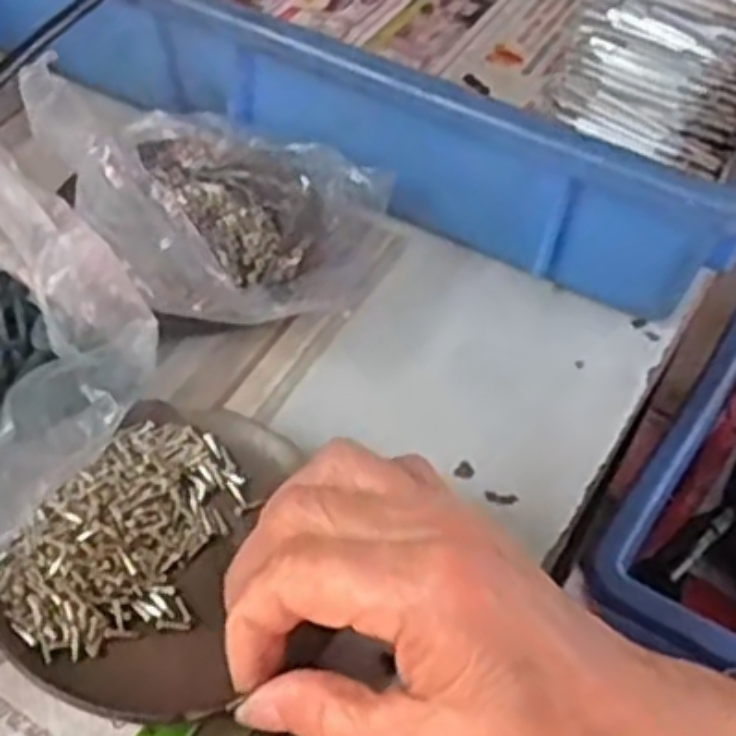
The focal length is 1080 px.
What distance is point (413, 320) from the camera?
0.440 metres

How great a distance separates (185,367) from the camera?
0.410m

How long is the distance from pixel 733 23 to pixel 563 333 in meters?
0.264

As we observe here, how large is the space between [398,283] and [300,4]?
0.226 meters

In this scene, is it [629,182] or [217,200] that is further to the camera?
[217,200]

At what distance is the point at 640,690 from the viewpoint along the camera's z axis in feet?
0.887

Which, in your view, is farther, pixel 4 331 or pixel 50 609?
pixel 4 331

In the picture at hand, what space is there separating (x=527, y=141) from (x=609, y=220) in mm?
46

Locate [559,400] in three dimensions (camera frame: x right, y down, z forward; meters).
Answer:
(0.072, 0.013, 0.426)

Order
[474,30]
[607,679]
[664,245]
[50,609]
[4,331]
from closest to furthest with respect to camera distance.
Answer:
[607,679] → [50,609] → [4,331] → [664,245] → [474,30]

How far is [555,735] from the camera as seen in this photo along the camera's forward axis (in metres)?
0.260

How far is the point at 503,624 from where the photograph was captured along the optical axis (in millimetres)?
260

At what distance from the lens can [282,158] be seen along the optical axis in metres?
0.464

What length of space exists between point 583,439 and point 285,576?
0.568ft

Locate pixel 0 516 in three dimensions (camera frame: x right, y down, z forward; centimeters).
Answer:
(-10.5, 4.3, 30.0)

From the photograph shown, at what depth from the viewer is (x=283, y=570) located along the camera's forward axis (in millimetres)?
275

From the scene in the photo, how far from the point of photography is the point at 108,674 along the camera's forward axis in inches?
11.88

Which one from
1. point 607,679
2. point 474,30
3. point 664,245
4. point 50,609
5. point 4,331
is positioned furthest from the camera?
point 474,30

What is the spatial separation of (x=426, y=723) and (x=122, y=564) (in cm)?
11.3

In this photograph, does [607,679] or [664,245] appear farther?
[664,245]

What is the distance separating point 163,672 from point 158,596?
0.093ft

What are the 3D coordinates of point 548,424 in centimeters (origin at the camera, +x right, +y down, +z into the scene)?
(6.7, 2.1, 41.6)

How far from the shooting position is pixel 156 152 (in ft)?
1.528
